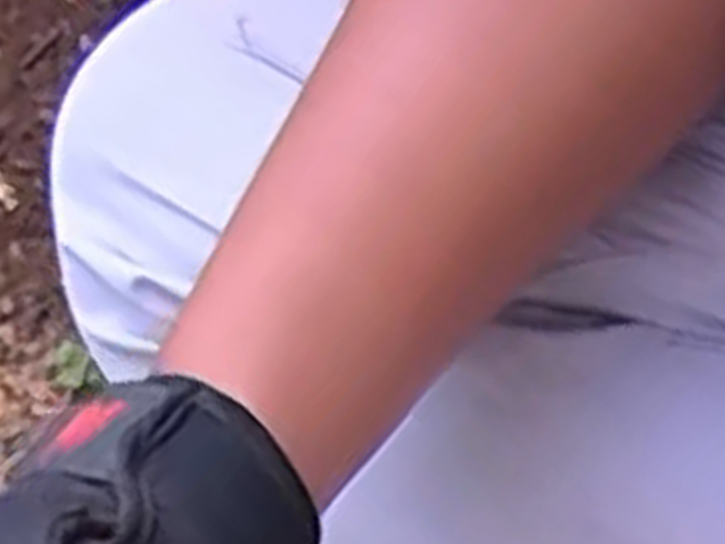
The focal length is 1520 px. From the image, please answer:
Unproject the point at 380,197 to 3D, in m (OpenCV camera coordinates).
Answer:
(0.004, -0.018, 0.359)

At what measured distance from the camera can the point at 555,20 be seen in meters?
0.384

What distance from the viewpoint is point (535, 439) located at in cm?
40.5

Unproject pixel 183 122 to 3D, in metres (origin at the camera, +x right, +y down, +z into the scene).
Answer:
(-0.055, -0.047, 0.473)

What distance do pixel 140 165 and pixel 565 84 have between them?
0.152m

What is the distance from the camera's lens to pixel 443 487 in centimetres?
40.4

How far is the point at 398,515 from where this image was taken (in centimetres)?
40.4

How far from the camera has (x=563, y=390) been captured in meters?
0.412

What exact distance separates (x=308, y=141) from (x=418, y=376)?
0.207ft

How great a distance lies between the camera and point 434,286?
0.361m

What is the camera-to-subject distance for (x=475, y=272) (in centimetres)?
36.7

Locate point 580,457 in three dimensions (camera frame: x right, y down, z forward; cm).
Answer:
(5.8, 4.9, 40.3)

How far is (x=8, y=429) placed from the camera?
67.8cm

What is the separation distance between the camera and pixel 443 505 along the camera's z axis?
0.402 m
